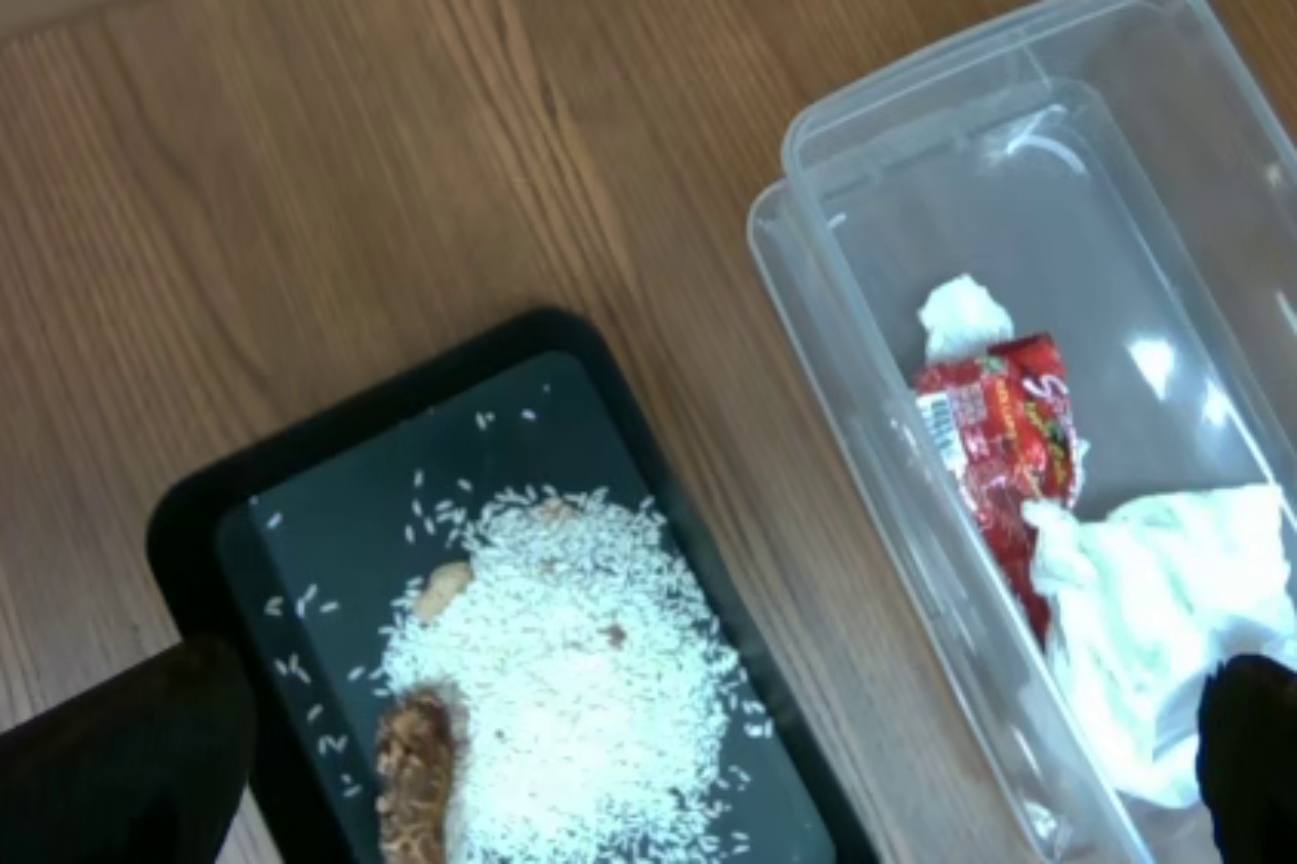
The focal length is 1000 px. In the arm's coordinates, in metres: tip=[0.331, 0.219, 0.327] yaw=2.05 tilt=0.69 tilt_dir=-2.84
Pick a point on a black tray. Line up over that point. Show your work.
Black tray: at (287, 521)
Where the gripper would land: (614, 597)
Error right in the image ~ -0.133 m
Error up in the image ~ 0.028 m
Image right, in the arm's axes = (cos(yaw), sin(yaw)) = (cos(2.05), sin(2.05)) = (-0.461, 0.887)
Image up, in the arm's axes = (-sin(yaw), cos(yaw)) = (-0.887, -0.461)
Move = error right * image right + error up * image up = -0.133 * (-0.461, 0.887) + 0.028 * (-0.887, -0.461) = (0.036, -0.131) m
Goal = tip + move = (0.331, 0.219) + (0.036, -0.131) = (0.367, 0.088) m
Length of the move = sqrt(0.036**2 + (-0.131)**2) = 0.136 m
Lined up before the move (within 0.02 m)? 0.136 >= 0.02, so no
